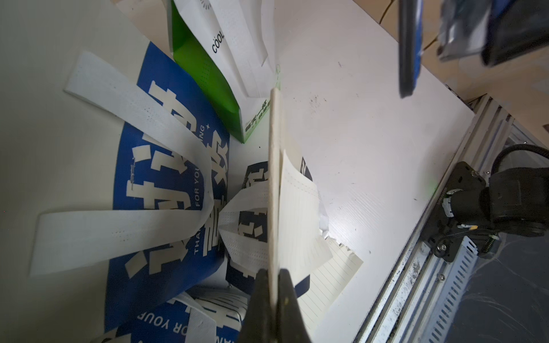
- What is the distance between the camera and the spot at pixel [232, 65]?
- 19.2 cm
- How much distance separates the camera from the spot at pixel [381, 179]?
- 38.3 cm
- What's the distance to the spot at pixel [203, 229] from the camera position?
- 21.6 cm
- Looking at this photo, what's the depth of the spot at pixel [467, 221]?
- 35.1 cm
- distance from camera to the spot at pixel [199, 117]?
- 22.1 cm
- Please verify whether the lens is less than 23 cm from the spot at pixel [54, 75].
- yes
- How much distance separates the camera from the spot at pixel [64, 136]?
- 10.7 cm
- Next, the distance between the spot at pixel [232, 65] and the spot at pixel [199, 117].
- 6.7 cm
